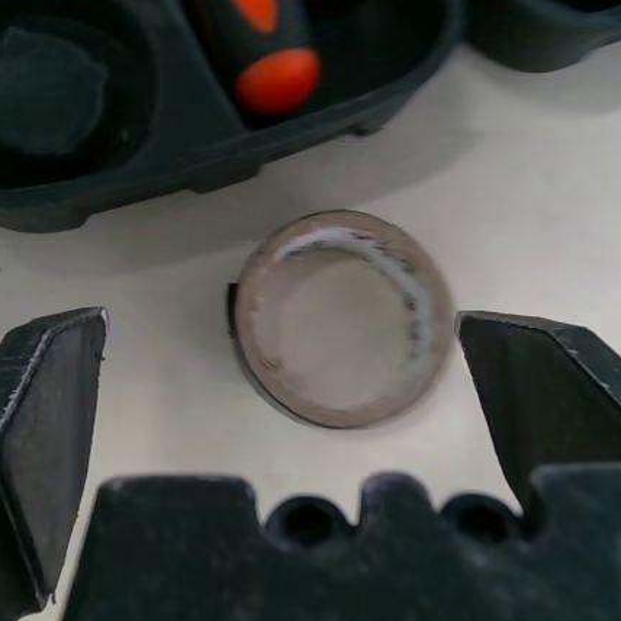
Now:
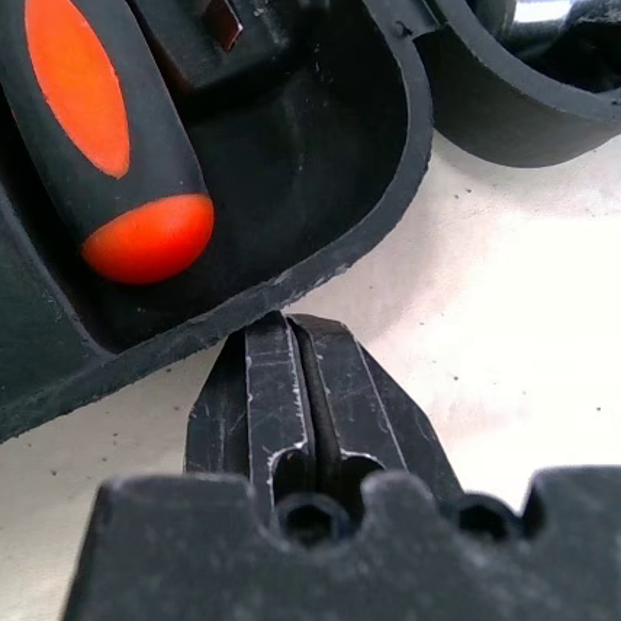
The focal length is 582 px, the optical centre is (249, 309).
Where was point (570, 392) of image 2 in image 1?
[558, 236]
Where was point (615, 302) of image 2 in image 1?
[596, 177]
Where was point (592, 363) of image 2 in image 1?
[575, 218]
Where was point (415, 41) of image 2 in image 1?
out of view
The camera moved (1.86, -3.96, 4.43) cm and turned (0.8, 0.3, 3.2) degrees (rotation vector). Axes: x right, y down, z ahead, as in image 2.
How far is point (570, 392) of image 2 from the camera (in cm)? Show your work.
Same point in image 1: (558, 236)
Lens distortion: small
With the camera's turn undone = (558, 236) rotated by (-0.8, -0.3, -3.2) degrees = (549, 227)
Disparity in y = 227 − 392 = -165 px
Pixels from centre = 227 − 309 = -82 px
Depth = (focal length × move down − pixels from centre × move ahead) ÷ disparity = (582 × (-3.96) − (-82) × 4.43) ÷ (-165) = (-2304.72 − (-363.26)) ÷ (-165) = -1941.46 ÷ (-165) = 11.8 cm
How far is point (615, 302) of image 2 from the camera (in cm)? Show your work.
Same point in image 1: (596, 177)
Lens distortion: small
With the camera's turn undone = (596, 177) rotated by (-0.8, -0.3, -3.2) degrees = (583, 167)
Disparity in y = 167 − 302 = -135 px
Pixels from centre = 167 − 309 = -142 px
Depth = (focal length × move down − pixels from centre × move ahead) ÷ disparity = (582 × (-3.96) − (-142) × 4.43) ÷ (-135) = (-2304.72 − (-629.06)) ÷ (-135) = -1675.66 ÷ (-135) = 12.4 cm
